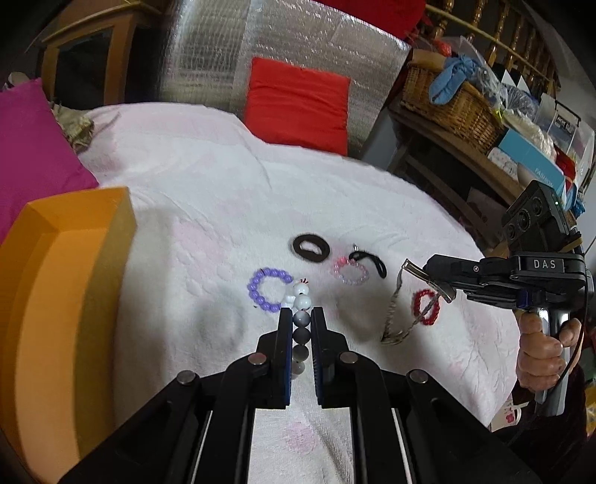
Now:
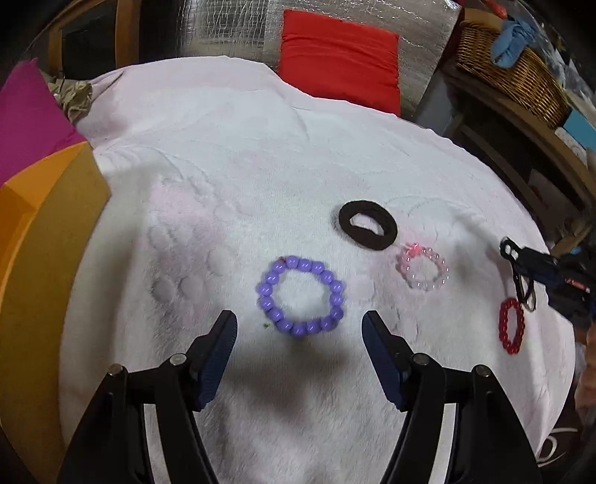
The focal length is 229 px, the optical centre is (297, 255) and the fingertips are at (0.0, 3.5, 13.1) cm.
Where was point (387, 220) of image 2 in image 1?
[323, 245]
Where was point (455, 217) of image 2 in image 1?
[377, 238]
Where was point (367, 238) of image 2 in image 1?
[310, 256]
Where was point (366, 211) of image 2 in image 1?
[309, 239]
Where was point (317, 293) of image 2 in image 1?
[282, 288]
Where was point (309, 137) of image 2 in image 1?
[271, 187]
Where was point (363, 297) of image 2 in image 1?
[311, 290]
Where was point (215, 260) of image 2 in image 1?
[222, 271]
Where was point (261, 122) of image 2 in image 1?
[236, 174]
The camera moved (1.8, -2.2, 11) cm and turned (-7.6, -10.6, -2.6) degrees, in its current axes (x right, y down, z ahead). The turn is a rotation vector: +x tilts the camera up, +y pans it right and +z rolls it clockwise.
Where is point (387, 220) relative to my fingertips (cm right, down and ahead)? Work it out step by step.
In image 1: (323, 245)
Lens distortion: too large to triangulate
Depth ≈ 17.6 cm
Right of the camera ≈ 7.3 cm
Down from the camera ≈ -2.8 cm
From the fingertips = (right, down, depth) − fingertips = (7.3, -2.8, 17.6) − (0.0, 3.5, 13.1) = (7.3, -6.3, 4.5) cm
Between the fingers? no
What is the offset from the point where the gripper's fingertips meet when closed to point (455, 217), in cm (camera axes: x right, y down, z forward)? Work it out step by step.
In image 1: (377, 238)
Lens distortion: too large to triangulate
Depth ≈ 22.0 cm
Right of the camera ≈ 18.5 cm
Down from the camera ≈ -4.5 cm
From the fingertips = (right, down, depth) − fingertips = (18.5, -4.5, 22.0) − (0.0, 3.5, 13.1) = (18.5, -8.0, 8.9) cm
Between the fingers? no
